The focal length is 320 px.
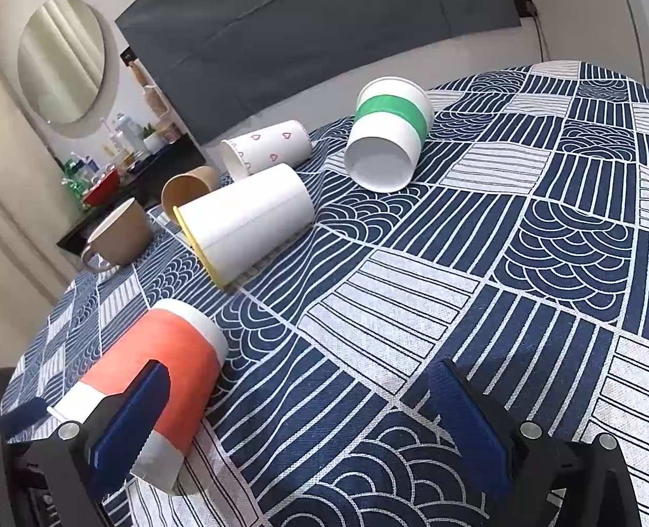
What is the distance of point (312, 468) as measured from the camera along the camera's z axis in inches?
4.51

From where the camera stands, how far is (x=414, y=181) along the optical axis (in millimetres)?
245

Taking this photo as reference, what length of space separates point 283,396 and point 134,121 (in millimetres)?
1230

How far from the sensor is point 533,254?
0.145m

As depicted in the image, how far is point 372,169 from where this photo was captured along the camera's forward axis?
0.780 feet

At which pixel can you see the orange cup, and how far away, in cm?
(184, 364), 13.8 cm

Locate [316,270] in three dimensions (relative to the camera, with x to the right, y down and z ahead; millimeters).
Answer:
(-5, 4, 212)

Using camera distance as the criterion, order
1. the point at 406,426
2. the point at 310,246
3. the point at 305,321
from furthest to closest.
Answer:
the point at 310,246
the point at 305,321
the point at 406,426

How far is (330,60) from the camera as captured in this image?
0.817 m

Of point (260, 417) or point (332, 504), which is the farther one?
point (260, 417)

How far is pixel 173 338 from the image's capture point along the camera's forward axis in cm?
14.2

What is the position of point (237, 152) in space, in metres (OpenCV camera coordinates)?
(-0.090, -0.117, 0.317)

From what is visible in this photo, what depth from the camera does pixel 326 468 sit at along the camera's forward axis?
113mm

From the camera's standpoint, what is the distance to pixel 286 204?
22.7cm

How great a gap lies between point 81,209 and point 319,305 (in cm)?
143.7

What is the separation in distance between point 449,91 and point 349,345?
38.3 cm

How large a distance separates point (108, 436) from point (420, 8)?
1043mm

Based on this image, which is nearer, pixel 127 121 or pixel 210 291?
pixel 210 291

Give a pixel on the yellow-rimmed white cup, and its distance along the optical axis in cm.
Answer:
(249, 222), 21.6 cm
